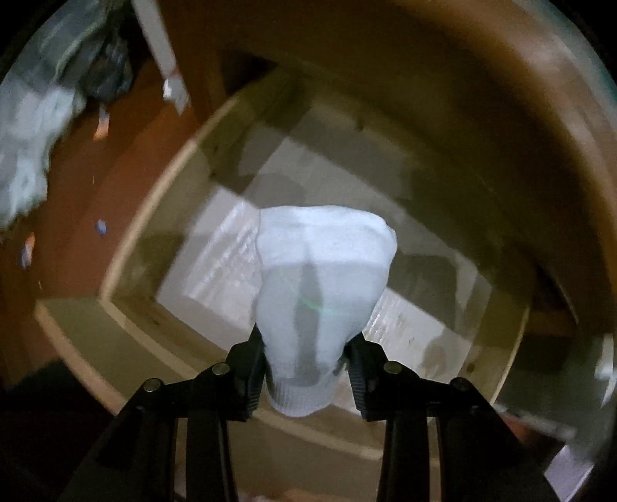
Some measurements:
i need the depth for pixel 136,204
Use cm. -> 22.2 centimetres.
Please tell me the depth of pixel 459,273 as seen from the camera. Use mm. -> 251 millimetres.
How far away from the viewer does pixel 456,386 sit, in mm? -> 63 millimetres.
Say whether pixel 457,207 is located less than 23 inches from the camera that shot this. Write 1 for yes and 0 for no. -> 1
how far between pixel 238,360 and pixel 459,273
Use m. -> 0.273 metres.
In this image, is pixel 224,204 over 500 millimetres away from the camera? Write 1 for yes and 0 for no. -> 0
